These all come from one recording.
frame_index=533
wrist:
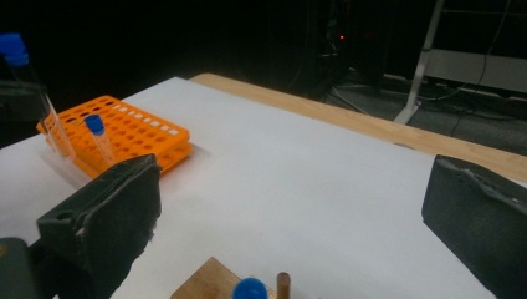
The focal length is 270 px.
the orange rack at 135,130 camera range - 0.399 metres
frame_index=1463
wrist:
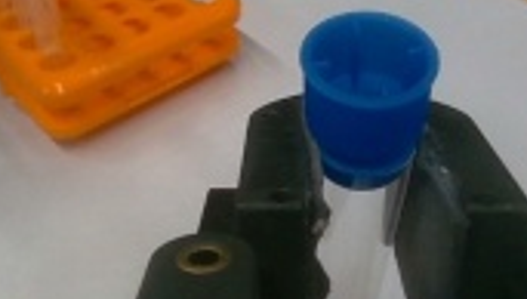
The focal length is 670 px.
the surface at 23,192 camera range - 0.338 metres
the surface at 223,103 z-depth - 0.383 metres
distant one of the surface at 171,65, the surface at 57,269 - The surface at 171,65
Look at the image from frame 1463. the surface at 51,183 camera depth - 0.342 metres
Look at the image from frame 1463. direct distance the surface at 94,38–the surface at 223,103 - 0.080 metres
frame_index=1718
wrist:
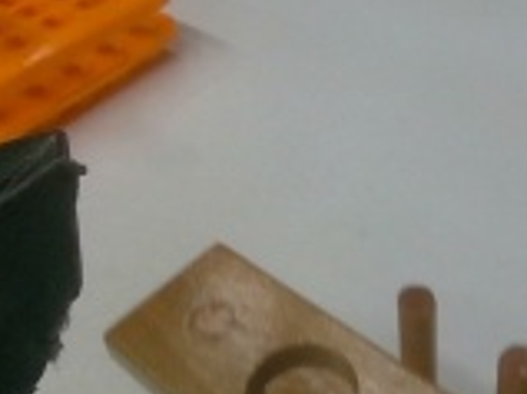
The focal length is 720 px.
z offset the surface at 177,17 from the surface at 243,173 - 0.115 metres
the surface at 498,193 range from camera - 0.293 metres
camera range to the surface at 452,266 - 0.272 metres
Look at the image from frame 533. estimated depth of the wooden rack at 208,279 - 0.170 metres
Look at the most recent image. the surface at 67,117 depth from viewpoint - 0.386 metres
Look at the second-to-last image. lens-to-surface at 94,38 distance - 0.352 metres
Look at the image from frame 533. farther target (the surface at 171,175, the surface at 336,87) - The surface at 336,87
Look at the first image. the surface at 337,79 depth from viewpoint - 2.068 metres
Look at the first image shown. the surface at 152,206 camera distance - 0.081 metres
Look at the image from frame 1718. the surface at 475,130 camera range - 0.323 metres
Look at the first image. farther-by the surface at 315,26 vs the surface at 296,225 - 1.211 metres
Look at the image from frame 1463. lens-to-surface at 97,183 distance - 0.342 metres
